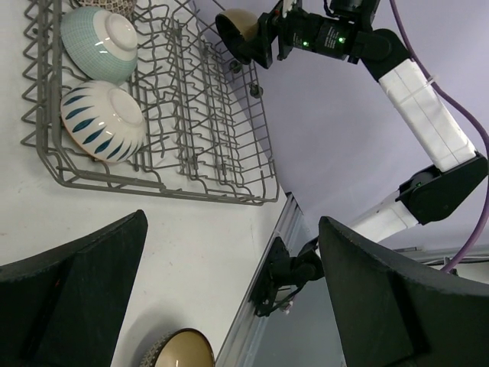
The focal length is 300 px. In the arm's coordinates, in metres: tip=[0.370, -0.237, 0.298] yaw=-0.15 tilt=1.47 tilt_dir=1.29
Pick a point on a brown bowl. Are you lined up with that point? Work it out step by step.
Brown bowl: pixel (186, 348)
Going straight down, the gripper lands at: (11, 285)
Error right in the picture ≈ 0.220 m
Error up in the picture ≈ -0.049 m
Picture right, in the arm's axes = (cos(yaw), sin(yaw)) = (cos(-0.15), sin(-0.15)) = (0.989, -0.149)
Picture up, in the arm's axes = (-sin(yaw), cos(yaw)) = (0.149, 0.989)
Move = error right × picture right + error up × picture up = 0.220 × (0.989, -0.149) + (-0.049) × (0.149, 0.989) = (0.210, -0.081) m
Target = tip + move = (0.370, -0.237) + (0.210, -0.081) = (0.580, -0.318) m
Distance to move = √(0.210² + (-0.081)²) = 0.225 m
Lined up (within 0.02 m)? 0.225 ≥ 0.02, so no
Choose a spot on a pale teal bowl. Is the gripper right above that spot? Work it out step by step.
Pale teal bowl: pixel (99, 37)
Going straight down, the gripper lands at: (11, 285)
Error right in the picture ≈ -0.031 m (as if seen from straight overhead; perspective puts the point's pixel right of the landing spot)
Error up in the picture ≈ 0.307 m
Picture right, in the arm's axes = (cos(yaw), sin(yaw)) = (cos(-0.15), sin(-0.15)) = (0.989, -0.149)
Picture up, in the arm's axes = (-sin(yaw), cos(yaw)) = (0.149, 0.989)
Move = error right × picture right + error up × picture up = -0.031 × (0.989, -0.149) + 0.307 × (0.149, 0.989) = (0.015, 0.308) m
Target = tip + move = (0.370, -0.237) + (0.015, 0.308) = (0.385, 0.071) m
Distance to move = √(0.015² + 0.308²) = 0.308 m
Lined up (within 0.02 m)? 0.308 ≥ 0.02, so no
